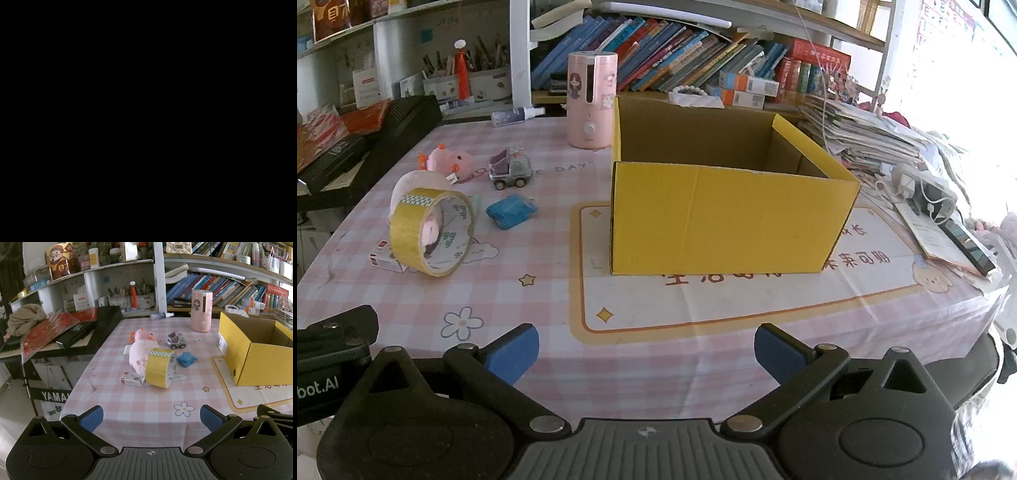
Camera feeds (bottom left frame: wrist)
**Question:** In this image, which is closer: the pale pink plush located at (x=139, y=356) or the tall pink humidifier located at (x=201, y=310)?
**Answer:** Looks like the pale pink plush.

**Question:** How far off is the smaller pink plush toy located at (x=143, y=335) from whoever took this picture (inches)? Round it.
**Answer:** Roughly 18 inches from the viewpoint.

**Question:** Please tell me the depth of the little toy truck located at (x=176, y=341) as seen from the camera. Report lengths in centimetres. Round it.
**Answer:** 45 centimetres or so.

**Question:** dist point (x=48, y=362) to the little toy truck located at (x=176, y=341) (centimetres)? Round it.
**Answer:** ~108 centimetres

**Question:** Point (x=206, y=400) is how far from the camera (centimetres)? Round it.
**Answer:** Roughly 28 centimetres.

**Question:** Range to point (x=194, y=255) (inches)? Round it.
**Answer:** Estimated at 22 inches.

